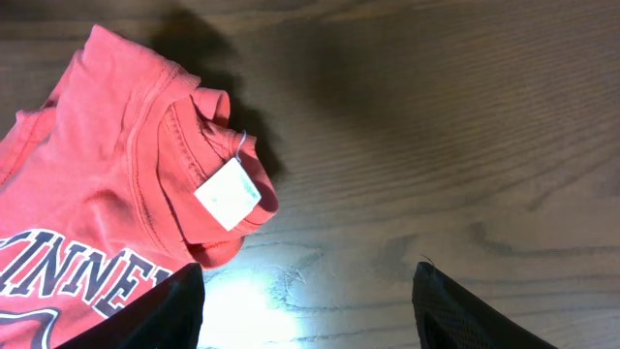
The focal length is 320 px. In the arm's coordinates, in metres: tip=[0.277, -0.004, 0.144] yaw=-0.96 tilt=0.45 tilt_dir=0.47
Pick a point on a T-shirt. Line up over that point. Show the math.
T-shirt: pixel (110, 155)
Going straight down, the gripper lands at: (295, 220)
Offset right in the image ≈ -0.112 m
Offset up in the image ≈ 0.048 m
Image right, in the arm's axes = (cos(yaw), sin(yaw)) = (cos(-0.96), sin(-0.96)) = (0.574, -0.819)
Image up, in the arm's axes = (-sin(yaw), cos(yaw)) = (0.819, 0.574)
Move = offset right × image right + offset up × image up = -0.112 × (0.574, -0.819) + 0.048 × (0.819, 0.574) = (-0.025, 0.119) m
Goal = tip + move = (0.277, -0.004) + (-0.025, 0.119) = (0.252, 0.115) m
Length of the move = √((-0.025)² + 0.119²) = 0.122 m
Already lined up (within 0.02 m)? 0.122 ≥ 0.02, so no
